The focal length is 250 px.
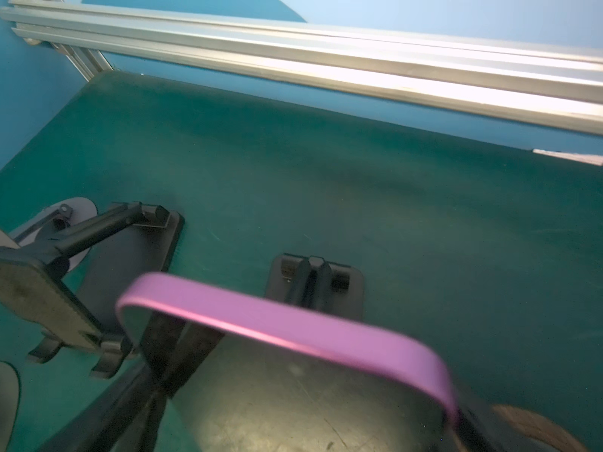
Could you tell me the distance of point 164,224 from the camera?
0.720 feet

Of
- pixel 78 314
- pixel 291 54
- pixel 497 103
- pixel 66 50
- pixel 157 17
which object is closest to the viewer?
pixel 78 314

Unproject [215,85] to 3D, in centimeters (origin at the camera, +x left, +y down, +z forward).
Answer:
(11.1, -17.0, 30.8)

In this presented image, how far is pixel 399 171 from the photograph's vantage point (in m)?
0.238

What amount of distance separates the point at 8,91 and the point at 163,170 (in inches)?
9.78

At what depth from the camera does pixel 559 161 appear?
0.232 meters

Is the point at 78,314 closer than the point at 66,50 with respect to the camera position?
Yes

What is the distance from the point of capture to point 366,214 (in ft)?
0.729

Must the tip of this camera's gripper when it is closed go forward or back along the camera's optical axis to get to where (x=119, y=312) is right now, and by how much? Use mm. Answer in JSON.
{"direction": "back", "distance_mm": 42}

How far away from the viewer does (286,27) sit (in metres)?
0.192

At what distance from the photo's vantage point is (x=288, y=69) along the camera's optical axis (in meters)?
0.199

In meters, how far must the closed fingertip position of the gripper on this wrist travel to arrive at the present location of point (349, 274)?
0.105

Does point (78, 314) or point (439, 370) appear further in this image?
point (78, 314)

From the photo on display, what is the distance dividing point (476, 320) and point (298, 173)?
0.562 ft

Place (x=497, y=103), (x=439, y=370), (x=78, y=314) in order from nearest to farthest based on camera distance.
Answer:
(x=439, y=370)
(x=78, y=314)
(x=497, y=103)

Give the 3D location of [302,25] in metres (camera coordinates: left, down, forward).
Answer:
(0.000, -0.148, 0.191)

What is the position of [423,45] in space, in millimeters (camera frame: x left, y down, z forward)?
(-83, -117, 175)

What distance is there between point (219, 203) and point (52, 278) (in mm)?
133

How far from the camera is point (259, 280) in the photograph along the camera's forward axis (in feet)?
0.673

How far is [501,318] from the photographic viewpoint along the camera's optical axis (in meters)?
0.186

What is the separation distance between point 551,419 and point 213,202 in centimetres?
26.7

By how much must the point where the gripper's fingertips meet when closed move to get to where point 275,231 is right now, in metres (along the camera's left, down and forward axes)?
(0.014, -0.040, 0.124)

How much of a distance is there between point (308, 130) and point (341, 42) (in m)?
0.092

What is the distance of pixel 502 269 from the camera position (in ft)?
0.650

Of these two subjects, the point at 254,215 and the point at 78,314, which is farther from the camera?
the point at 254,215

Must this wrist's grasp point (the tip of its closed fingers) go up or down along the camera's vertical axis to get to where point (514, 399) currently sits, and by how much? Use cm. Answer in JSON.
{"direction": "down", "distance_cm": 5.1}

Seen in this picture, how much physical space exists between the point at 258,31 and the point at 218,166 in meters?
0.120
